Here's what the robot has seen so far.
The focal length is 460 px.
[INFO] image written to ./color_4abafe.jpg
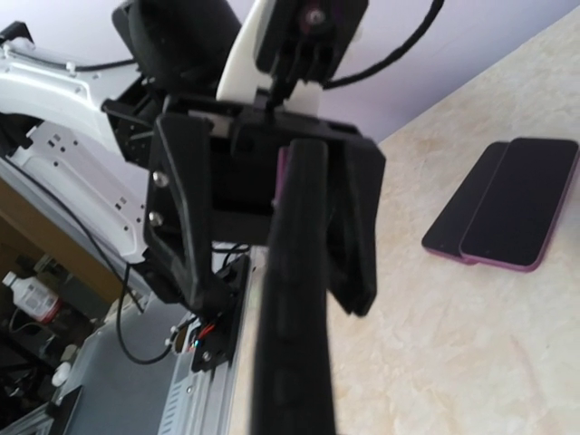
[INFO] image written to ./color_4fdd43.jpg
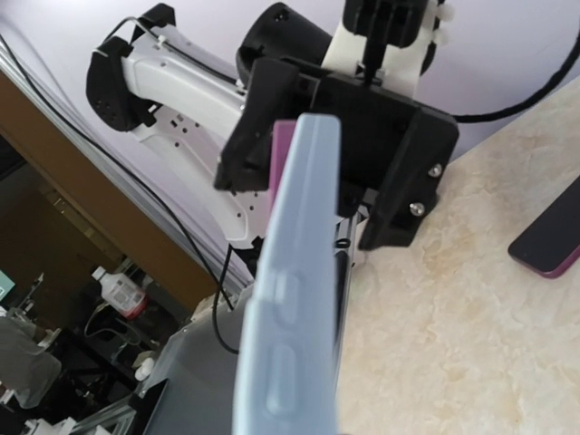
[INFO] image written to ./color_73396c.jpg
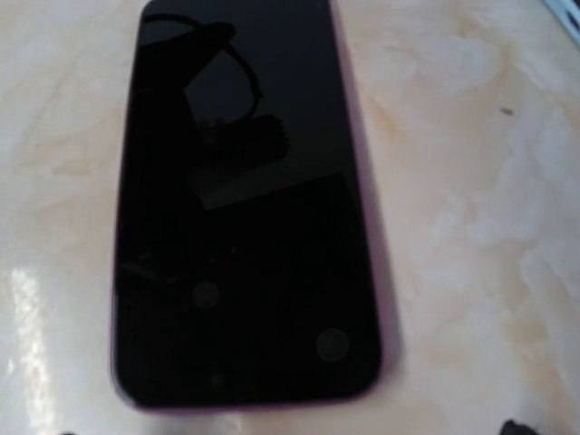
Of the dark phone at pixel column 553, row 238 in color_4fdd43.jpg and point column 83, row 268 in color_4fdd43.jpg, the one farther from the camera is point column 83, row 268 in color_4fdd43.jpg.
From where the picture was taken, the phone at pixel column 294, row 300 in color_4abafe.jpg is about 7.5 cm away.
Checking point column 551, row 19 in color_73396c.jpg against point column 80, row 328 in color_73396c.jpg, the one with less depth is point column 80, row 328 in color_73396c.jpg.
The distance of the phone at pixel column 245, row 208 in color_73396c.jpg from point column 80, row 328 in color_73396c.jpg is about 6.0 cm.
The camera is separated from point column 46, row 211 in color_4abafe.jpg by 80.0 cm.
